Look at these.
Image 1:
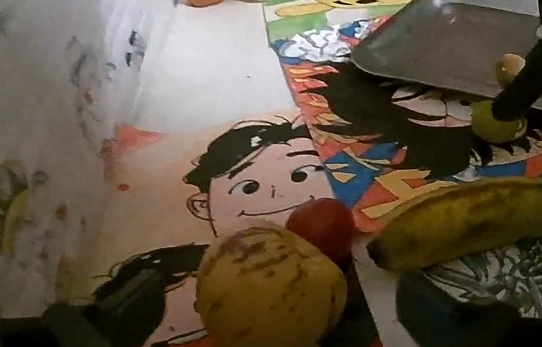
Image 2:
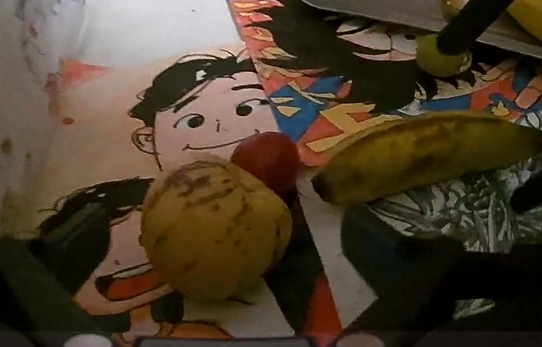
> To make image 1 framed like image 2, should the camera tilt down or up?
down
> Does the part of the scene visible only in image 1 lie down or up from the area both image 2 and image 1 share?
up
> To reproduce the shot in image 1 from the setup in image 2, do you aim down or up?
up
